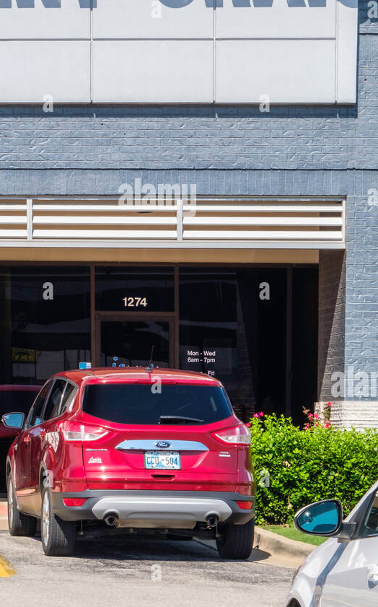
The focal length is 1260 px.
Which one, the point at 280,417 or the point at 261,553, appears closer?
the point at 261,553

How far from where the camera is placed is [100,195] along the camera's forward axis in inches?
642

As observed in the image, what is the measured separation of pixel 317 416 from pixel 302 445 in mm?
2687

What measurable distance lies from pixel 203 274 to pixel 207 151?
2704 mm

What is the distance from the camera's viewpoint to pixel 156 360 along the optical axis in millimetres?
18415

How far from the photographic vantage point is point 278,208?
16460 millimetres

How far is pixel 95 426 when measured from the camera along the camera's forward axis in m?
10.8

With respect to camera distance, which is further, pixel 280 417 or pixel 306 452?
pixel 280 417

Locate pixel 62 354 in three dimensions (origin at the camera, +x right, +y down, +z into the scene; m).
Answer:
(-1.83, 0.73, 18.25)

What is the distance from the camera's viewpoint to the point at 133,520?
1072 centimetres

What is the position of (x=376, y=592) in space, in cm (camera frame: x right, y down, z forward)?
(67, 103, 457)

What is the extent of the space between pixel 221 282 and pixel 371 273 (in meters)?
2.92

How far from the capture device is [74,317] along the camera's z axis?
1824 cm

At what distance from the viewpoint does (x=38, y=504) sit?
38.8 feet

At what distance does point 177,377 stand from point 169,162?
5.57m

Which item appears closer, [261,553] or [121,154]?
[261,553]

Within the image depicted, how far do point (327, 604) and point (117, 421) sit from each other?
592 cm

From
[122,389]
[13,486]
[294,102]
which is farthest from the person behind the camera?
[294,102]

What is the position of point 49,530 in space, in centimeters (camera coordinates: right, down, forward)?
(-124, 200, 1122)

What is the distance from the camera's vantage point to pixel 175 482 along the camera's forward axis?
1079cm

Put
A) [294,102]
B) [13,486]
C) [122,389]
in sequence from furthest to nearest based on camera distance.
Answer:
1. [294,102]
2. [13,486]
3. [122,389]

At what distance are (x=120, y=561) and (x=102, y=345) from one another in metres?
7.11

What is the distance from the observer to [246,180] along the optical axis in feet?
53.5
